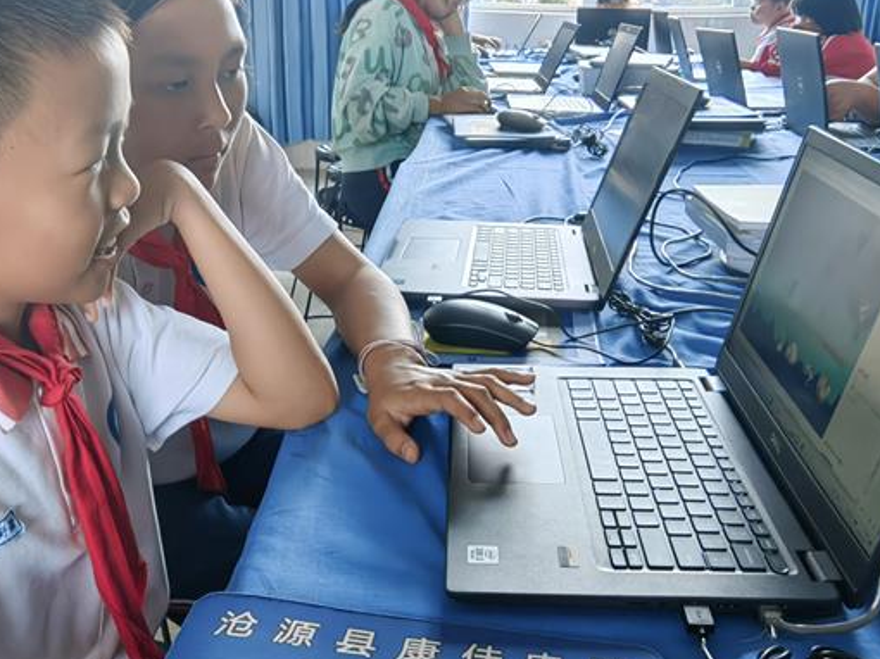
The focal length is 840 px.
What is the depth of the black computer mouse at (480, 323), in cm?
95.4
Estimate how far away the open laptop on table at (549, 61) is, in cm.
324.5
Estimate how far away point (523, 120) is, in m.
2.20
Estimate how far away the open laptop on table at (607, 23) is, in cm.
401.6
